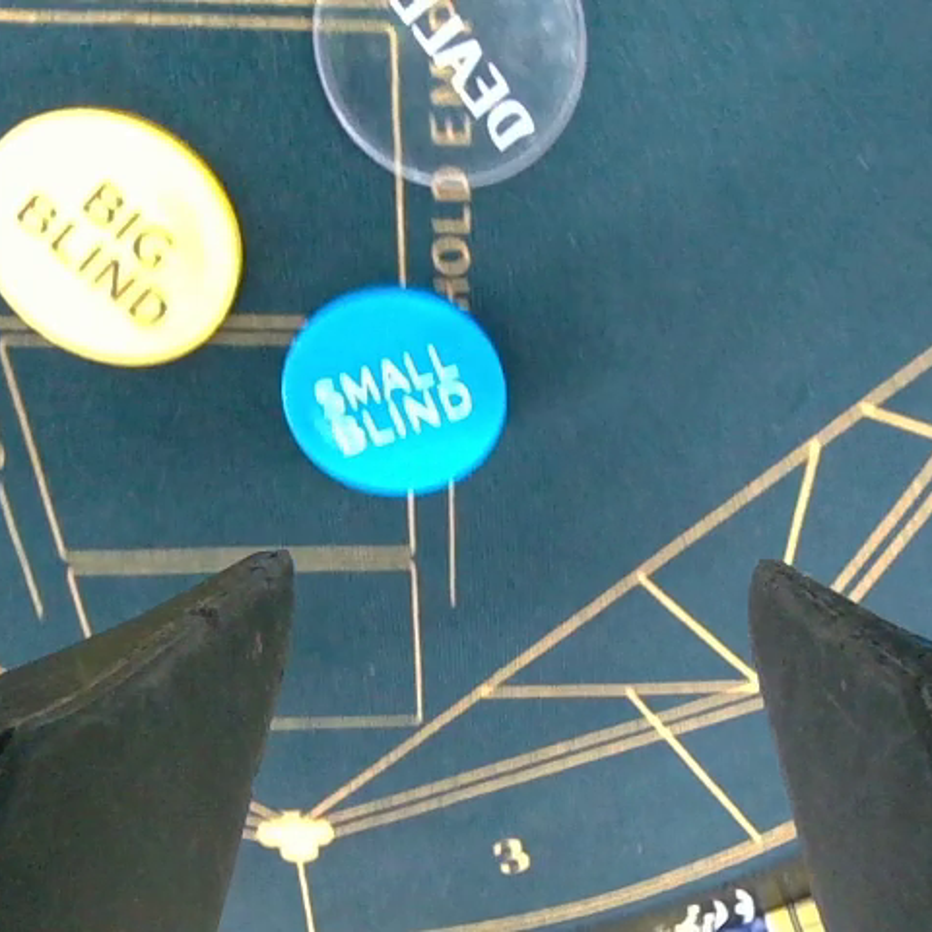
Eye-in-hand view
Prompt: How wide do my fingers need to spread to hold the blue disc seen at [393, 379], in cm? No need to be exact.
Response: 5 cm

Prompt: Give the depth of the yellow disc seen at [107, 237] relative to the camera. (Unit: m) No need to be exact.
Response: 0.17 m

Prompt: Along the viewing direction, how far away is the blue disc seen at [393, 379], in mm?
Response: 187 mm

